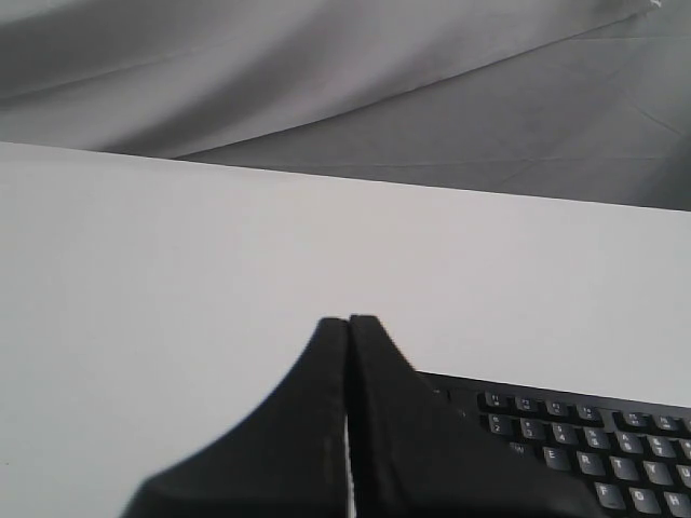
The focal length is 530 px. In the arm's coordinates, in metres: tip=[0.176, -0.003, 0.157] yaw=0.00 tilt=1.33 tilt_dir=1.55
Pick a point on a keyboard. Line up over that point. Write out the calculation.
Keyboard: pixel (627, 448)
Spot straight below the gripper: below the image
Gap right in the image ≈ 0.177 m
Gap up in the image ≈ 0.104 m
Image right, in the arm's axes = (cos(yaw), sin(yaw)) = (cos(0.00), sin(0.00)) = (1.000, 0.000)
Image up, in the arm's axes = (-sin(yaw), cos(yaw)) = (0.000, 1.000)
Move = gap right × image right + gap up × image up = 0.177 × (1.000, 0.000) + 0.104 × (0.000, 1.000) = (0.177, 0.104) m
Goal = tip + move = (0.176, -0.003) + (0.177, 0.104) = (0.353, 0.101) m
Distance to move = √(0.177² + 0.104²) = 0.205 m
Lined up before the move (within 0.02 m)? 0.205 ≥ 0.02, so no
